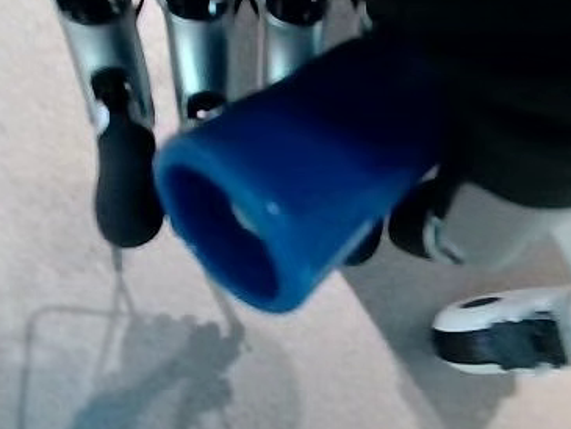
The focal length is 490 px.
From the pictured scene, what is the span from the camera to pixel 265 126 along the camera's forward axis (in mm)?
86

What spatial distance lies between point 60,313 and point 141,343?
0.065 m

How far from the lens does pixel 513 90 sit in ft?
0.215

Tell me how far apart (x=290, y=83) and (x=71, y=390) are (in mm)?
341

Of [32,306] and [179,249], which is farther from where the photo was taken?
[179,249]

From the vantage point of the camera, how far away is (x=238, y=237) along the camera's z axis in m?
0.110

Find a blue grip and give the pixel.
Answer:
(299, 173)

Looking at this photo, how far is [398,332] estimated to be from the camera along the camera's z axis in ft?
1.618

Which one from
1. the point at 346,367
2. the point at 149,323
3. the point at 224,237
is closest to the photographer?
the point at 224,237

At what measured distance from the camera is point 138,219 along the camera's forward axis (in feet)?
0.383

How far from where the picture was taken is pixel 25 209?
38.1cm

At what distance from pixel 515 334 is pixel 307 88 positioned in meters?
0.401

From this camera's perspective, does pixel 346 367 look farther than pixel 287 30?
Yes

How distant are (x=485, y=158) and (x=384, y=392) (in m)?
0.427

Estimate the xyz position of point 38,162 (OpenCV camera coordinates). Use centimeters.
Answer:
(-19.7, -4.1, 39.7)

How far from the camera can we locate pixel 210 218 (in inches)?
4.27

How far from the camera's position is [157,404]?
1.223 feet

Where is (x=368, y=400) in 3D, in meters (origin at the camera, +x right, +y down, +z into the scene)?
(0.080, 0.178, 0.453)
